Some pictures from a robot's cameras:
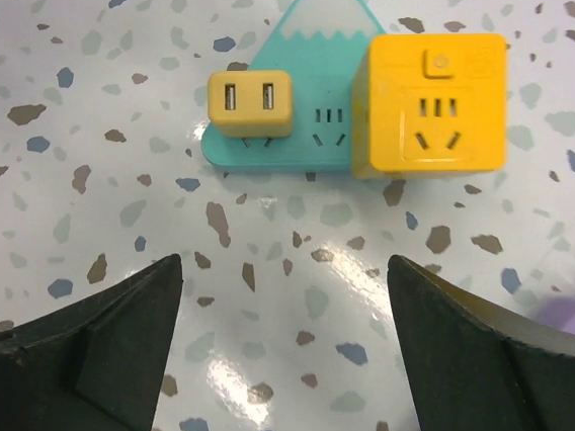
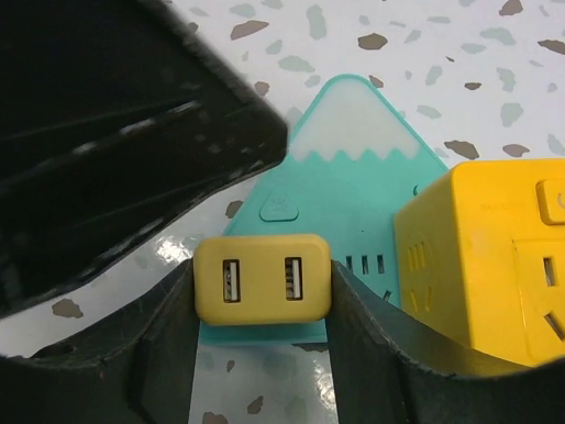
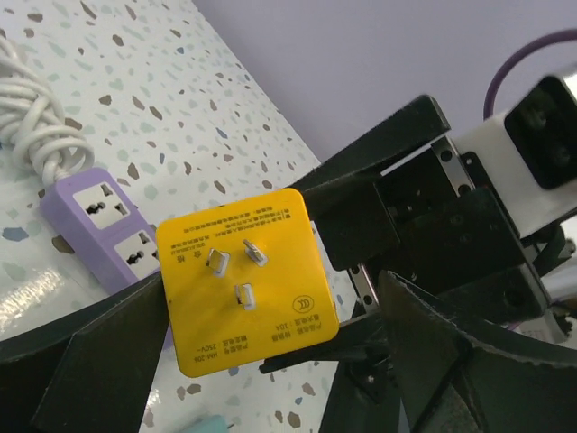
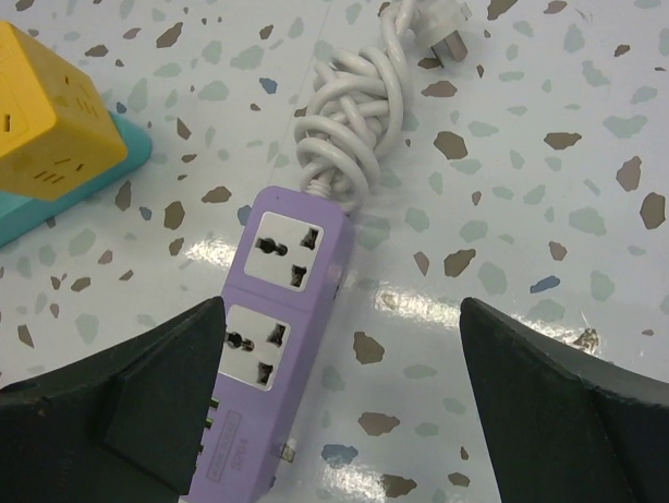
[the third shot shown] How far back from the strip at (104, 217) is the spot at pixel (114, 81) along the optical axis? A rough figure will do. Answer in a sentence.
The range offset of the spot at pixel (114, 81) beyond the strip at (104, 217) is 13 centimeters.
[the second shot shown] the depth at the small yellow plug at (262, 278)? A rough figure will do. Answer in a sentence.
The small yellow plug at (262, 278) is at a depth of 12 centimeters.
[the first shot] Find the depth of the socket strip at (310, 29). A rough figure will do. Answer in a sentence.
The camera is separated from the socket strip at (310, 29) by 23 centimeters.
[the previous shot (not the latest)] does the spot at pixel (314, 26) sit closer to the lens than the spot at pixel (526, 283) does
no
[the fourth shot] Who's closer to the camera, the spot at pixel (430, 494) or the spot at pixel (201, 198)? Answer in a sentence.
Comparing how far the spot at pixel (430, 494) and the spot at pixel (201, 198) are from the camera, the nearer is the spot at pixel (430, 494).
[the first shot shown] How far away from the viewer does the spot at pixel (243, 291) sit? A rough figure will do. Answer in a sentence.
The estimated depth of the spot at pixel (243, 291) from the camera is 25 centimeters.
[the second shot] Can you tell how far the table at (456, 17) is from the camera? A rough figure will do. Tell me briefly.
The table at (456, 17) sits 29 centimeters from the camera.
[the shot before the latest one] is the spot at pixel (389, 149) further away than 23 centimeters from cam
no
